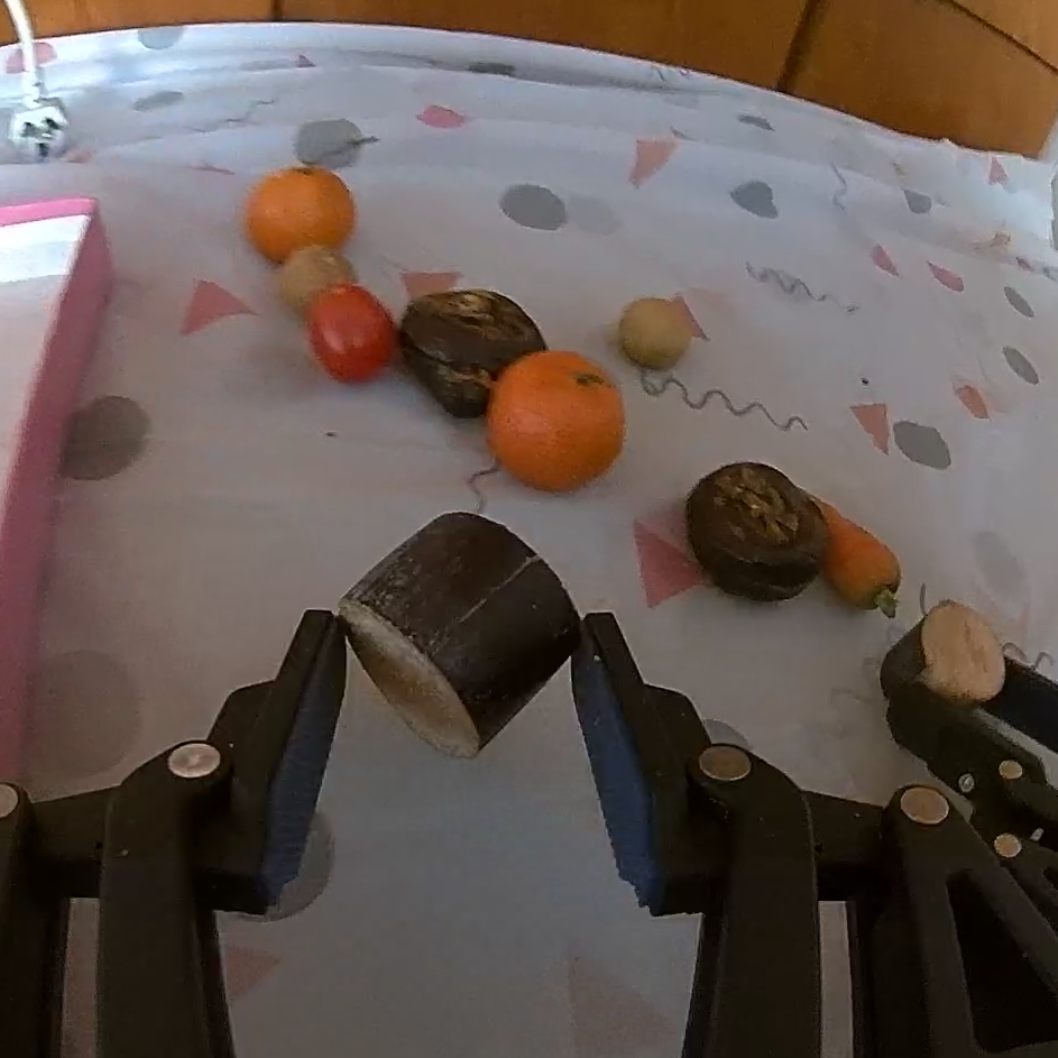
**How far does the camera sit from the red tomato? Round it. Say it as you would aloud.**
Twenty centimetres.

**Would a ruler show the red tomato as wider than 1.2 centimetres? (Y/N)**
Y.

